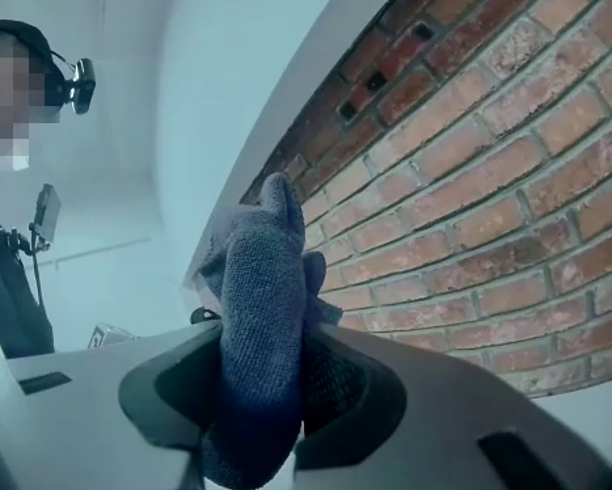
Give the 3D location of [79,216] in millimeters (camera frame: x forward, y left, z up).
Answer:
(1457, 2785, 300)

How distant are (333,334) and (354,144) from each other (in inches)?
15.15

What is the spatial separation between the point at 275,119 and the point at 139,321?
242.4cm

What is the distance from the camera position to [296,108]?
1.192ft

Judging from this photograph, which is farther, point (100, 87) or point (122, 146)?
point (122, 146)

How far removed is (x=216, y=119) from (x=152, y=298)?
7.187 feet

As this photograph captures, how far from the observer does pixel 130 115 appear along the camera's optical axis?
1283 mm

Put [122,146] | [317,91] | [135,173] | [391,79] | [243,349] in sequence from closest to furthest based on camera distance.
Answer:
[243,349] < [391,79] < [317,91] < [122,146] < [135,173]

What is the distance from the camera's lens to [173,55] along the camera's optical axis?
621 millimetres

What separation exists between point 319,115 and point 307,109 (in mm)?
43

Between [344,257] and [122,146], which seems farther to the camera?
[122,146]

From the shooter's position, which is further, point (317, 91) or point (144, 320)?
point (144, 320)

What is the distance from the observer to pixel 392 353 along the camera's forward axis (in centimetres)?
7.5

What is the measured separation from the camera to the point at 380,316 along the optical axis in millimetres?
444

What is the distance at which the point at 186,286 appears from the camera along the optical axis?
6.513ft

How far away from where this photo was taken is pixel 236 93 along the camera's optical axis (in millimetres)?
361

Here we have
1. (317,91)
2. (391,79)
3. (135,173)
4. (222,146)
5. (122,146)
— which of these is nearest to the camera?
(391,79)

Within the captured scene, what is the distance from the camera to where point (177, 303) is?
1.902 meters

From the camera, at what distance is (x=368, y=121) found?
0.339 meters

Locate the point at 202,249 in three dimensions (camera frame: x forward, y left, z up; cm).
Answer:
(102.8, 58.8, -3.4)

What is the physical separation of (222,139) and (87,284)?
98.24 inches

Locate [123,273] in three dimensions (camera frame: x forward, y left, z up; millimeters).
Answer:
(1658, 2035, -372)

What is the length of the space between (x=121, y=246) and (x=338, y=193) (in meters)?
2.565
